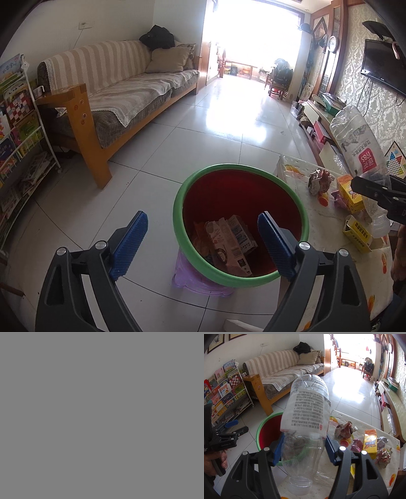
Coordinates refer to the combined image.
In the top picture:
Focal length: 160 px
Input: From the camera's point of view, which is nearer: the purple stool near (192, 278) or the low TV bench near (319, 118)? Format: JSON
Output: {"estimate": "purple stool"}
Input: Which one is more distant from the lens: the striped sofa near (121, 84) or the point at (74, 138)? Format: JSON
Output: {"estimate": "striped sofa near (121, 84)"}
Input: Distance of the point at (224, 47) from the lens in inches? Format: JSON
Output: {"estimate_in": 114.6}
